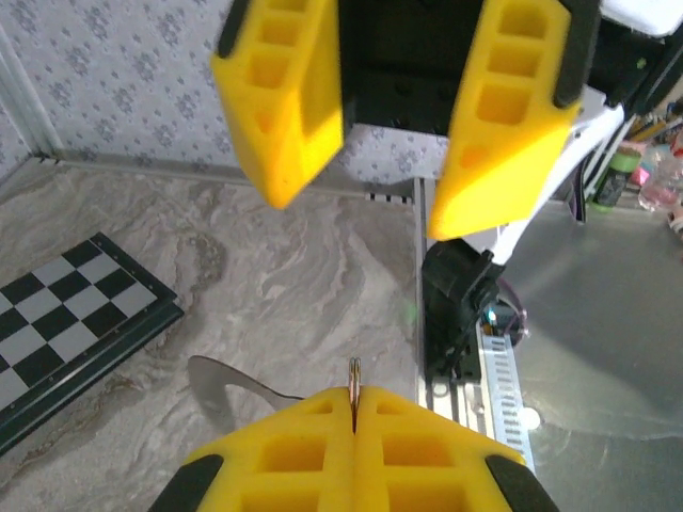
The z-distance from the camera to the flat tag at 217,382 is 50.3 cm.
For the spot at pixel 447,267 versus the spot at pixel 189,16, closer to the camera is the spot at pixel 447,267.
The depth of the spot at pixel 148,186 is 74.0 cm.
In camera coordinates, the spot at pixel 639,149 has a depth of 71.1 cm.
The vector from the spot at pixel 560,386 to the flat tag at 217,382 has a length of 42.7 cm.
